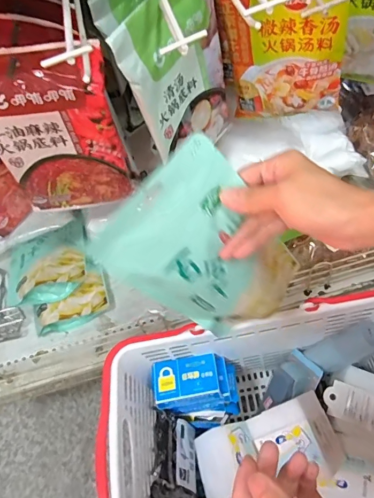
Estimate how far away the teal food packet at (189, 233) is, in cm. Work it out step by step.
Opposite edges: (140, 183), (272, 314)
Real span ≈ 18.0 cm
Span in pixels = √((272 − 140)² + (314 − 183)²) = 186 px
Focal length ≈ 410 px
Distance from the camera = focal length × real span / span in pixels = 410 × 18.0 / 186 = 39.7 cm
